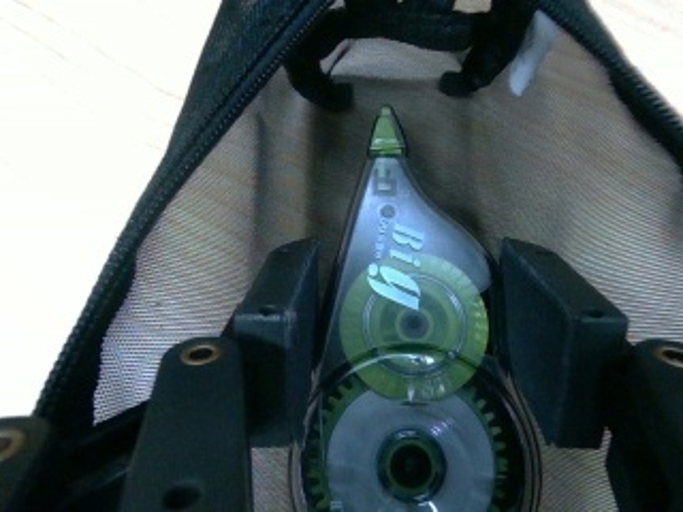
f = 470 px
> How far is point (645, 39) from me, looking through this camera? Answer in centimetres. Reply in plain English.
The camera's distance to point (645, 39) comes out to 15.0 cm.
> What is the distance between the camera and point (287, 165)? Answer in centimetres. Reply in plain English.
Seen from the camera, point (287, 165) lies at a depth of 14.9 cm.
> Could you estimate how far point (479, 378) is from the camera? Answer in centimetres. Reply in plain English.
In camera coordinates, point (479, 378) has a depth of 8.2 cm.
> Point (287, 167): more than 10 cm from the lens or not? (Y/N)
Y
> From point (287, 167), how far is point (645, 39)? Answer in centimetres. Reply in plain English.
Measured point to point, point (287, 167) and point (645, 39) are 12.8 cm apart.
